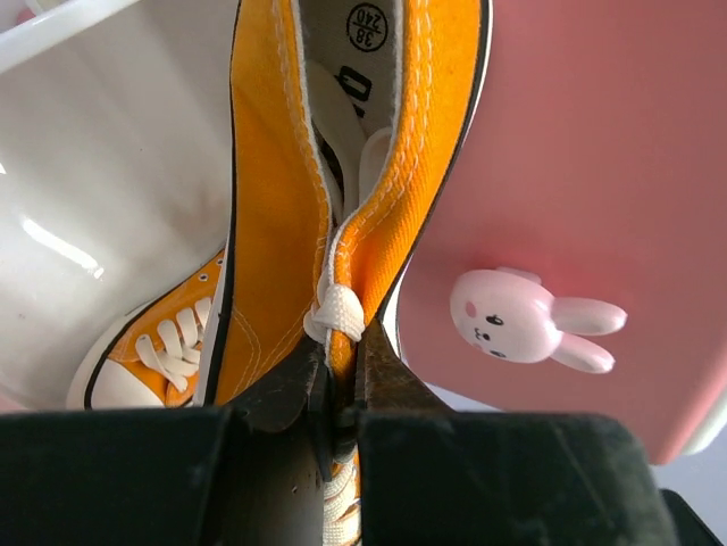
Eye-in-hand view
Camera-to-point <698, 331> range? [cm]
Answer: around 17.8 centimeters
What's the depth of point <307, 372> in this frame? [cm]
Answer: around 9.7 centimeters
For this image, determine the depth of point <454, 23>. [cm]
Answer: around 10.7 centimeters
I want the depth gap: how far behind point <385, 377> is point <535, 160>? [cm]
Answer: around 6.3 centimeters
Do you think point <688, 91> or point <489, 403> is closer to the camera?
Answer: point <688, 91>
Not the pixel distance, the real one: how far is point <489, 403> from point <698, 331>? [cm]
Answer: around 15.5 centimeters
